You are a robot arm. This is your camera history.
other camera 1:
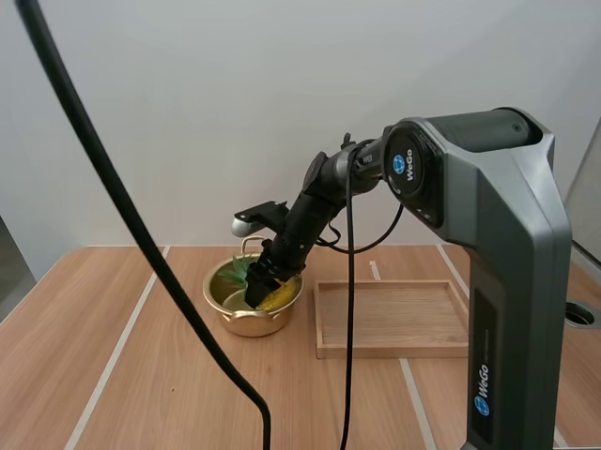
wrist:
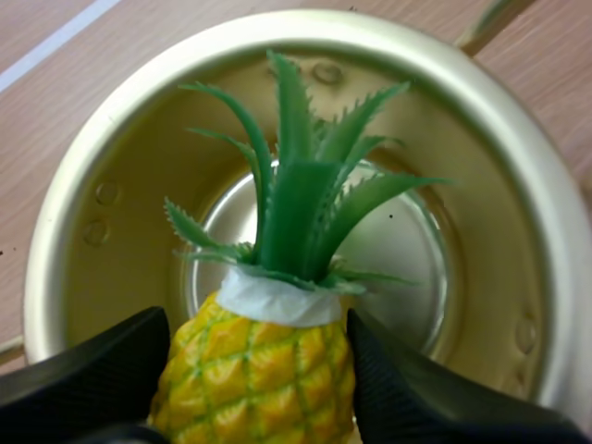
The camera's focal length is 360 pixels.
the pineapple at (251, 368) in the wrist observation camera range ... 8.5 centimetres
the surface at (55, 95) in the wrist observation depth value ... 22.2 centimetres
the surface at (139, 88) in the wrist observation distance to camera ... 12.1 centimetres
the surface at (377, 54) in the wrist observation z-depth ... 10.4 centimetres
